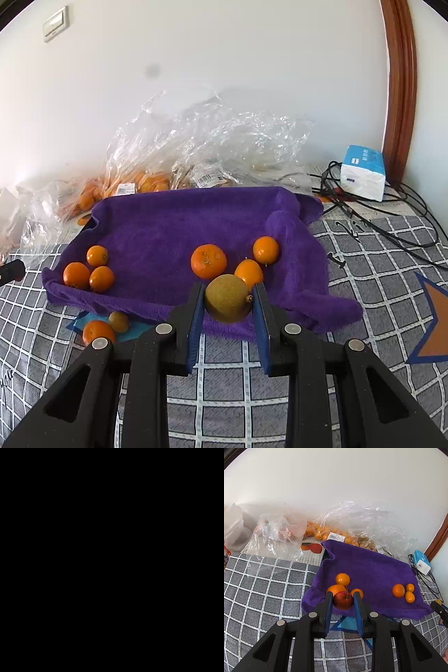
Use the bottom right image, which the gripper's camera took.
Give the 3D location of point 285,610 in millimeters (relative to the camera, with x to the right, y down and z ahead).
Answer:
(-101, 97, 176)

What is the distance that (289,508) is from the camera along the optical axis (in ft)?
1.25

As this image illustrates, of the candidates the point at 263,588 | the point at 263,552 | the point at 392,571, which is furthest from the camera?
the point at 392,571

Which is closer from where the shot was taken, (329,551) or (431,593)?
(329,551)

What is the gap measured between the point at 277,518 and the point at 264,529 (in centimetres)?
5.6

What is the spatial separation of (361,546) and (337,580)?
200 mm

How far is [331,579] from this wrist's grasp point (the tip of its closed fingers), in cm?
12.9

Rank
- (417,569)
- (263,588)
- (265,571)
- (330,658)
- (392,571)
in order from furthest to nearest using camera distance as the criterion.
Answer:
(417,569) → (392,571) → (265,571) → (263,588) → (330,658)

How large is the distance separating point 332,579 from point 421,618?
303 mm

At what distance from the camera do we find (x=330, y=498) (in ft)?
1.22

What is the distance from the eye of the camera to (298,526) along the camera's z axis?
12.37 inches

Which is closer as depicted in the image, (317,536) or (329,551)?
(329,551)

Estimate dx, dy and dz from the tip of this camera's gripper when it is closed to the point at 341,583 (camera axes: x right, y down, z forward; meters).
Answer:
(0.005, 0.009, 0.107)

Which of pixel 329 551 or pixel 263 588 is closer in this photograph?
pixel 263 588

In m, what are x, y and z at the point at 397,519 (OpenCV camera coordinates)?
(0.287, -0.201, 0.415)

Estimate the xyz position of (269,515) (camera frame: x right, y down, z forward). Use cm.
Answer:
(-21.9, -14.9, 27.5)

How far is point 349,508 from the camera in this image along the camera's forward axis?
0.35 meters

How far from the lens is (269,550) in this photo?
0.25 metres

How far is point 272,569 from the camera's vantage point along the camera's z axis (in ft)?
0.75

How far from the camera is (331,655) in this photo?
0.13 meters

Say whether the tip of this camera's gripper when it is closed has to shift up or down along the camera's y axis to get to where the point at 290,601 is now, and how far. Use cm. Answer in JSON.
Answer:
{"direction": "down", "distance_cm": 3.9}

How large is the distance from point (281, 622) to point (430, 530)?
75.3 centimetres

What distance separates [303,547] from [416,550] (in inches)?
24.33

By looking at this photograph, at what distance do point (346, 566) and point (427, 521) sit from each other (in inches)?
21.75

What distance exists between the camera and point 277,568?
9.27 inches

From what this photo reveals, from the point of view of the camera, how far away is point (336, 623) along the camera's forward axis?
0.603 ft

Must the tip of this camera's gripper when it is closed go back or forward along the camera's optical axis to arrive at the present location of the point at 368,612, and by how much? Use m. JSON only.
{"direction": "back", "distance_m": 0.051}
